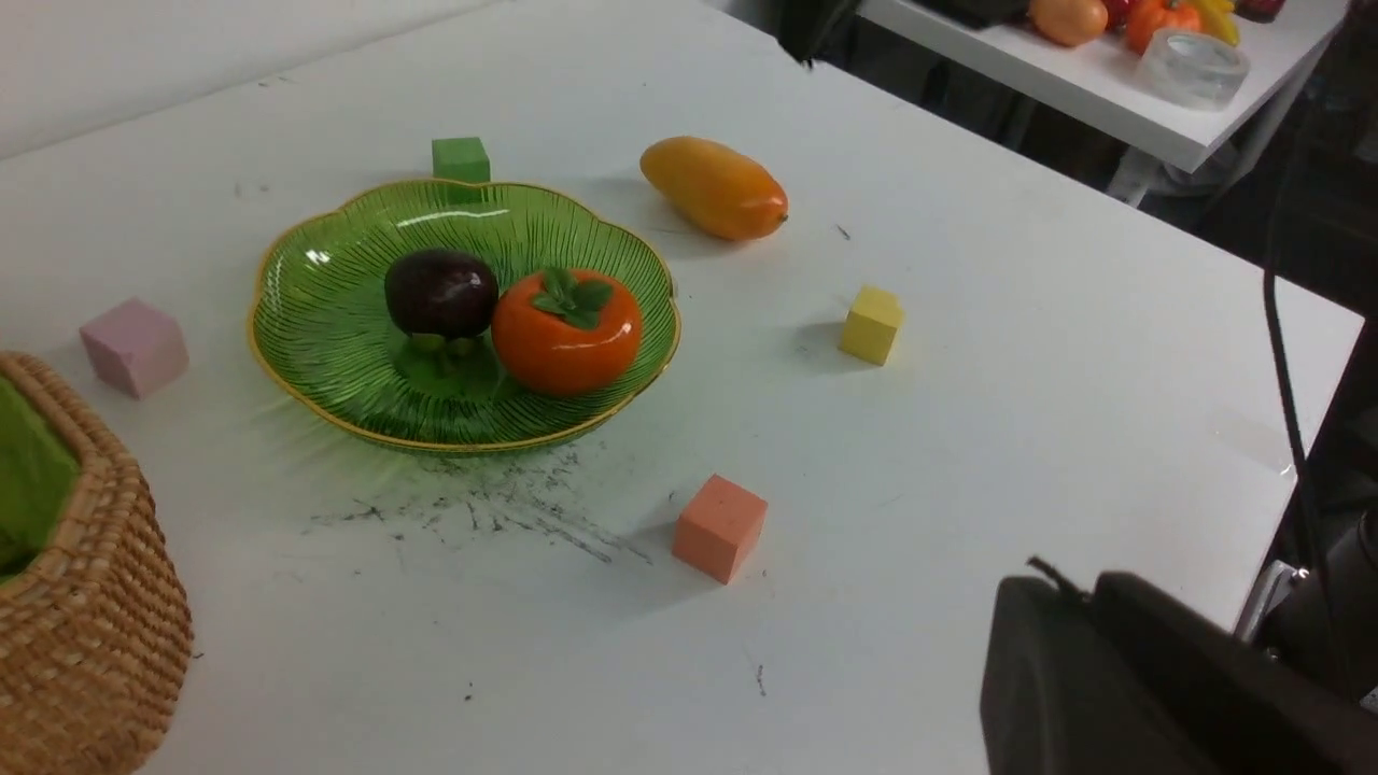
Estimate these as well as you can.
[request] How wide do my fingers need to spread to hold the yellow cube? In cm, please.
[reply] It measures about 3.6 centimeters.
